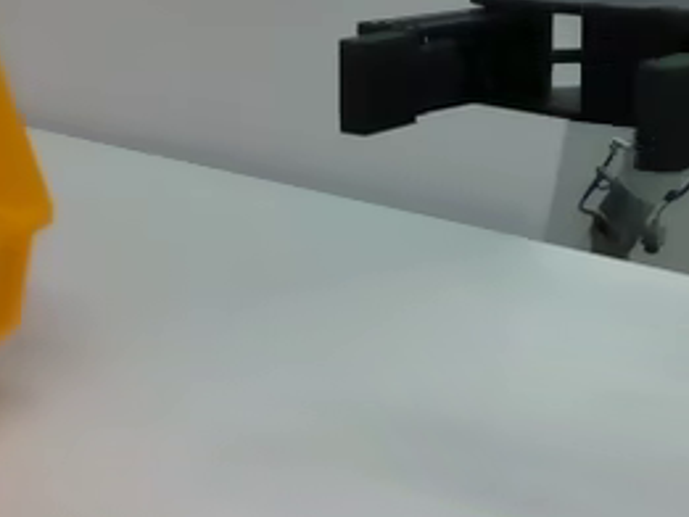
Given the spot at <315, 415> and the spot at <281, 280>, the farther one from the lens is the spot at <281, 280>.
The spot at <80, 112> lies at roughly 793 mm from the camera.
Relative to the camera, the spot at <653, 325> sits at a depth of 665 mm.
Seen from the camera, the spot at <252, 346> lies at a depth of 563 mm.
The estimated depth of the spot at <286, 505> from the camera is 453 mm.
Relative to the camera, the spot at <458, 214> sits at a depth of 786 mm.
